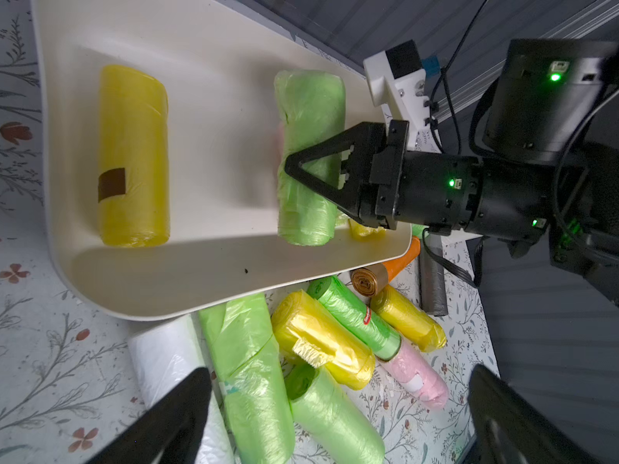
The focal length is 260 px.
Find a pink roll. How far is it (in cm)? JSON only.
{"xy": [409, 368], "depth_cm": 35.2}
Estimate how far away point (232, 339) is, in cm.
22.1
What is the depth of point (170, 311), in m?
0.167
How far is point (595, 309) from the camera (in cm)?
55.1
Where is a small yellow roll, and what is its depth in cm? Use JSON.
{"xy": [390, 305], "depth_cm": 36.9}
